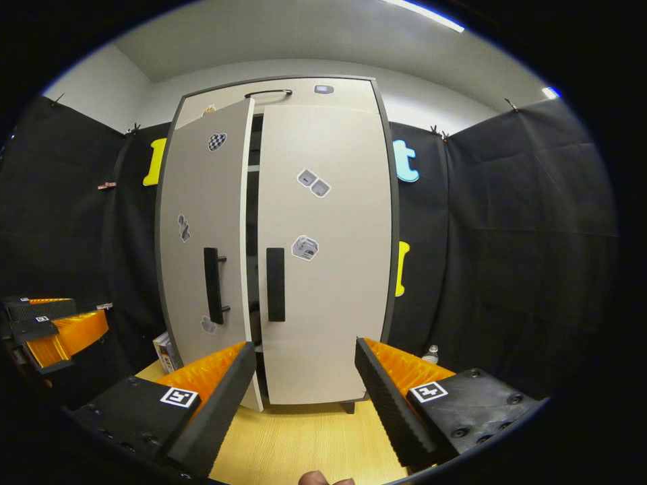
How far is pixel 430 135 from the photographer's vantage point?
114.2cm

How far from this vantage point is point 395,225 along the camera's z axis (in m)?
0.422

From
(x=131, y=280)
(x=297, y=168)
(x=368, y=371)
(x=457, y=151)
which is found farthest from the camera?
(x=457, y=151)

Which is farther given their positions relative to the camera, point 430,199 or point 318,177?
point 430,199

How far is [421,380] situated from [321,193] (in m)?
0.366

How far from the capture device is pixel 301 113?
1.299 ft

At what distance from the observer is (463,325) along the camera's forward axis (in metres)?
0.913

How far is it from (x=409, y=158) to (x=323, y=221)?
100.3 centimetres

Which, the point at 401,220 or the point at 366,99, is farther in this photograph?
the point at 401,220

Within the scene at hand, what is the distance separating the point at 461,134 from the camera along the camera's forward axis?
0.961 meters

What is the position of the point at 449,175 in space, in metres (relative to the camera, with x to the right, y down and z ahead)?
(0.796, -0.469, 1.122)

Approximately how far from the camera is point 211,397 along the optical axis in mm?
60

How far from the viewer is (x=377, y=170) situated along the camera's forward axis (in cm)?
41.2

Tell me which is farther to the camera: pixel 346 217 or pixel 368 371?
pixel 346 217

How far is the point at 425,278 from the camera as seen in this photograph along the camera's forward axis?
1.114m

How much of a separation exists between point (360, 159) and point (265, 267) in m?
0.303

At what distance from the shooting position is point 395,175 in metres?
0.421

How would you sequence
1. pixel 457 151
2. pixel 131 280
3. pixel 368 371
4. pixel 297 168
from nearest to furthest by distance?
pixel 368 371
pixel 297 168
pixel 131 280
pixel 457 151

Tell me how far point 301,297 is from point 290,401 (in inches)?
12.52

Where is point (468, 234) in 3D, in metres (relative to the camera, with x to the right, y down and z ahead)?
(0.789, -0.052, 0.979)

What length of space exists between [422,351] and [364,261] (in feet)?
3.945

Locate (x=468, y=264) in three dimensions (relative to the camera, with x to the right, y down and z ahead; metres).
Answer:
(0.780, 0.124, 0.967)

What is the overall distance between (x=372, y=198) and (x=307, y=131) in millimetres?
206
